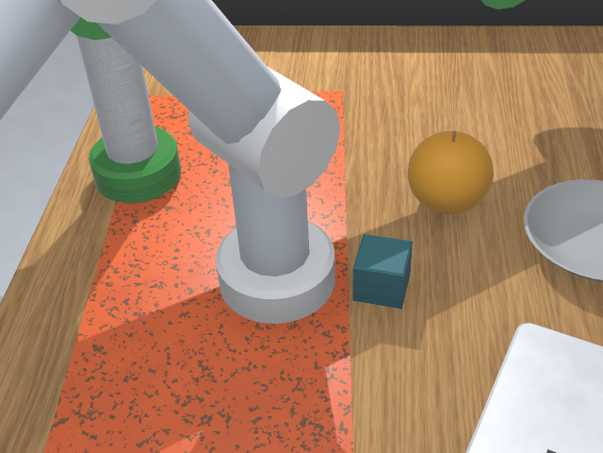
Of pixel (56, 147) and the bowl located at (602, 230), the camera is farther from pixel (56, 147).
The distance from the camera to the block located at (382, 271) comes out to 600 mm.
From the viewpoint of this photo, pixel (356, 197) is 720 mm away.
A string stretched from the block located at (382, 271) to pixel (109, 150) would measure 270 mm.
Of the pair pixel (502, 69) and pixel (285, 98), the one farther out is pixel (502, 69).
The extra depth of pixel (463, 209) over pixel (600, 370) is 114 mm.
The bowl located at (602, 230) and pixel (600, 370) sit about 153 mm from each other.
The distance from the camera to pixel (109, 150) comes out to 708 mm.
